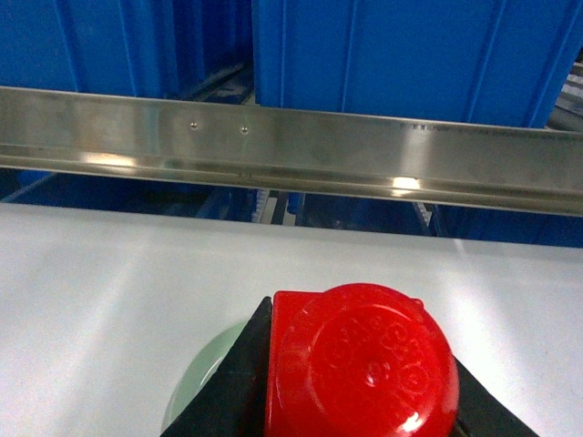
Query: Depth difference? the spot at pixel x=455, y=308 vs. the red cube @ x=360, y=363. I need it in cm. Reply in plain English.
Result: With the red cube @ x=360, y=363 set to zero depth, the spot at pixel x=455, y=308 sits at 36.3 cm.
Query: Depth difference? the spot at pixel x=20, y=240 vs. the spot at pixel x=506, y=96. I need it in cm. Reply in plain English.
Result: With the spot at pixel x=506, y=96 set to zero depth, the spot at pixel x=20, y=240 sits at 8.7 cm.
Query: Depth difference? the spot at pixel x=489, y=306 vs. the spot at pixel x=320, y=299. I need it in cm. Reply in plain English.
Result: With the spot at pixel x=320, y=299 set to zero depth, the spot at pixel x=489, y=306 sits at 35.5 cm.
